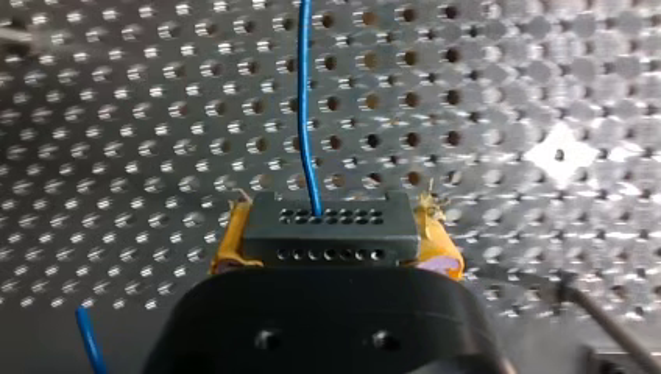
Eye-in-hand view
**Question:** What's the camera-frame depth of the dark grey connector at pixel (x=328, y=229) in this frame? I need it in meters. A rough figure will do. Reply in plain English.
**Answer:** The dark grey connector at pixel (x=328, y=229) sits 0.11 meters from the camera.

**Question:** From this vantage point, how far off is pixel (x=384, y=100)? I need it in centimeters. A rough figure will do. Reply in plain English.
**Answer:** Pixel (x=384, y=100) is at a depth of 23 centimeters.

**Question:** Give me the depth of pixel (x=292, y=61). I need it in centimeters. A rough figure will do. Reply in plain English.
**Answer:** Along the camera's viewing axis, pixel (x=292, y=61) is 24 centimeters out.

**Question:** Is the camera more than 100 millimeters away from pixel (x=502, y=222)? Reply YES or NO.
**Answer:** YES.

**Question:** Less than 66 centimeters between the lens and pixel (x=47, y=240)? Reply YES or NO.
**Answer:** YES.

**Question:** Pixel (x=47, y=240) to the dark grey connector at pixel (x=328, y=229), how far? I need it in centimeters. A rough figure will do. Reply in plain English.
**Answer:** In the real scene, pixel (x=47, y=240) and the dark grey connector at pixel (x=328, y=229) are separated by 23 centimeters, point to point.

